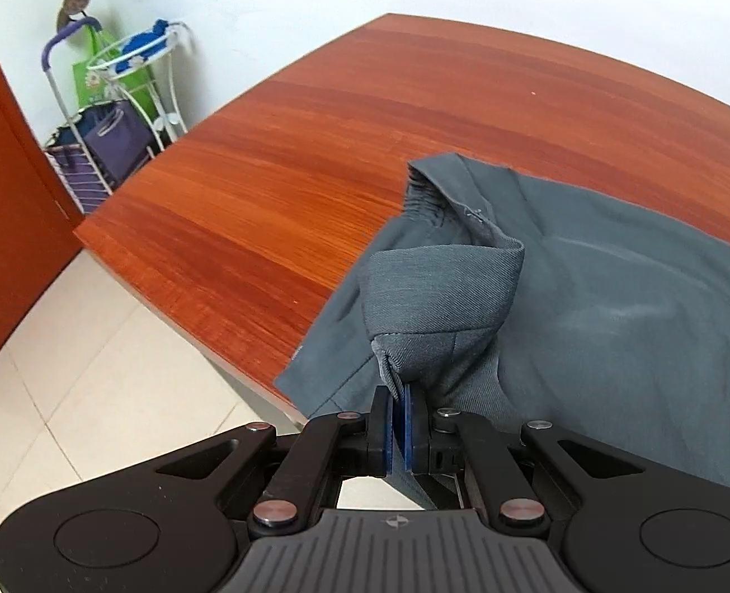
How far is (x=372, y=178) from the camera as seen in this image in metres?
0.346

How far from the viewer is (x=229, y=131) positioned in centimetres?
44.2

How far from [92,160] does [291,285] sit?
51.09 inches

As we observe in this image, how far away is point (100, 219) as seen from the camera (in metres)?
0.385

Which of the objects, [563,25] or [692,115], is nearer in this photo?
[692,115]

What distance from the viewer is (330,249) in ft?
0.999

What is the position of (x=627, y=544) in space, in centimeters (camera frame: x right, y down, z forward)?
(3.9, 3.8, 4.6)

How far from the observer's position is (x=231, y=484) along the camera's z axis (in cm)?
7.1

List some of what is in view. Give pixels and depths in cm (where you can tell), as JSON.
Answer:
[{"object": "grey trousers", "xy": [644, 326]}, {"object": "metal rack", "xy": [113, 108], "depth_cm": 115.3}]

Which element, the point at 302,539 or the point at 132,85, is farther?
the point at 132,85

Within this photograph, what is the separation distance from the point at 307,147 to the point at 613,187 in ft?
0.935

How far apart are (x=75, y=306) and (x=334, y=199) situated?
1.537 meters

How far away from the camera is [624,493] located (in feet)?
0.190

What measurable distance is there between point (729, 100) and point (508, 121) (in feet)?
1.513

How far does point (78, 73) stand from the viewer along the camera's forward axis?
1181mm

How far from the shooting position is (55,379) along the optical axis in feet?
3.882

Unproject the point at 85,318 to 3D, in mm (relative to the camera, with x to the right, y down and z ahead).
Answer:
(-1059, 84, 1326)

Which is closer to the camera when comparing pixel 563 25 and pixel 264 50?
pixel 563 25
